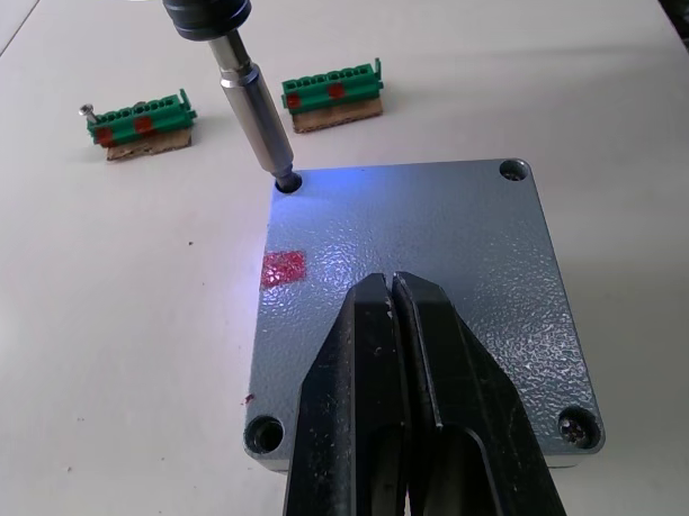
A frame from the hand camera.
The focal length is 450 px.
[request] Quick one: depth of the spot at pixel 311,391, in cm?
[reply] Roughly 6.7 cm from the viewpoint.
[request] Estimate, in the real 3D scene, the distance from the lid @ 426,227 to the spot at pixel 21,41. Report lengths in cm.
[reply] ~31.1 cm
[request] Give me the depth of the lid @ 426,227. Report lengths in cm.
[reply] The depth is 11.4 cm.
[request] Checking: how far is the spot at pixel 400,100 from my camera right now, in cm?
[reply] Close to 22.2 cm.
